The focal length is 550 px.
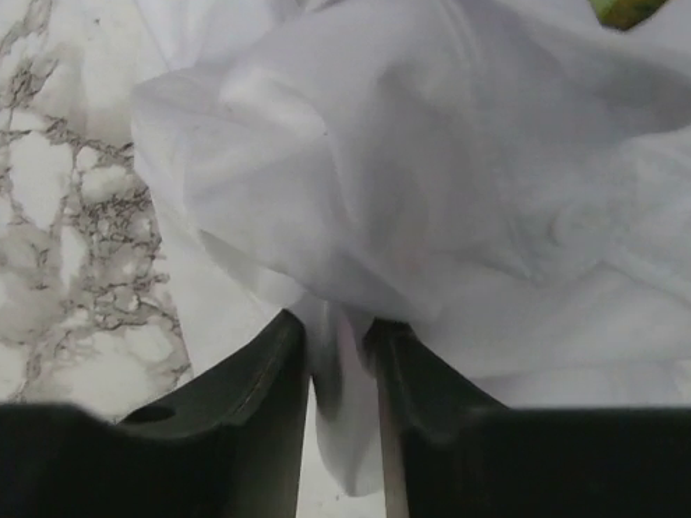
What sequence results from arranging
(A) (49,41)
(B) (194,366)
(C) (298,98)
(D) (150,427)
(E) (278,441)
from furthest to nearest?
(B) (194,366), (A) (49,41), (C) (298,98), (E) (278,441), (D) (150,427)

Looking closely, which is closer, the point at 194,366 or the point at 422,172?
the point at 422,172

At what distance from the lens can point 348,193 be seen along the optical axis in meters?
0.124

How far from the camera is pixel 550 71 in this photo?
0.439ft

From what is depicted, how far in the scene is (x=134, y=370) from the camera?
31.8 cm

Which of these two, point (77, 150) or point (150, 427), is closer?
point (150, 427)

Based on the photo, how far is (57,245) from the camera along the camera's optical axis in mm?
301

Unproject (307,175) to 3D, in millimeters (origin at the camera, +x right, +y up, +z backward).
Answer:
(-9, 19, -125)

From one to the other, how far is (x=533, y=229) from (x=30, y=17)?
9.59 inches

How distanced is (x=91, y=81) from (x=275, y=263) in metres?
0.176

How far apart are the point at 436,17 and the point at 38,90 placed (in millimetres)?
218

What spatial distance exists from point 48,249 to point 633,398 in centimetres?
29.6

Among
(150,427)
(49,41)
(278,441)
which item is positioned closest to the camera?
(150,427)

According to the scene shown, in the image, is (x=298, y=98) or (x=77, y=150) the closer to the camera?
(x=298, y=98)

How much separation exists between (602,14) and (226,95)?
4.57 inches

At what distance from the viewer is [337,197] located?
124 millimetres

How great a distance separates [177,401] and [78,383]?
30.3 cm

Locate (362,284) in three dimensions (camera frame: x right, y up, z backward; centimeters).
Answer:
(0.4, -0.6, -12.9)

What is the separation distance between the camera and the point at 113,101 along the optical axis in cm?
24.9

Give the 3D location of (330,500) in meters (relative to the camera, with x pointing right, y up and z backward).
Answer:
(-0.008, -0.128, -0.293)

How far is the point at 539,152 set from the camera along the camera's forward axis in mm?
135

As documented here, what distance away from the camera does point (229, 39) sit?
204mm

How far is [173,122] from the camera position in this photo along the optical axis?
15.3 centimetres
